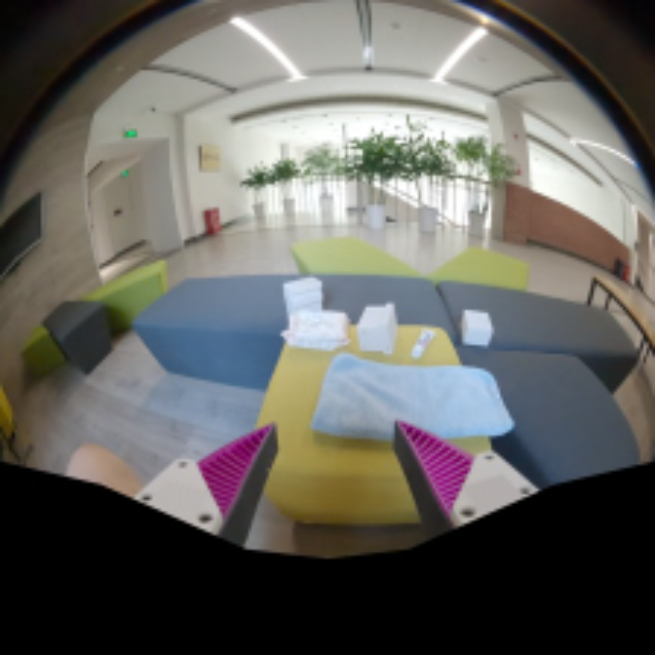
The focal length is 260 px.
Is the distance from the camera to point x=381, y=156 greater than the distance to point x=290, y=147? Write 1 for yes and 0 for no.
0
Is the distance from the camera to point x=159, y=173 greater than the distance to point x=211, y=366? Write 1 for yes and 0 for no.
1
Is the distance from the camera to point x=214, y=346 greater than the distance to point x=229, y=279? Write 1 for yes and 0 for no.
0
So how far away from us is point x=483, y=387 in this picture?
around 1.4 ft
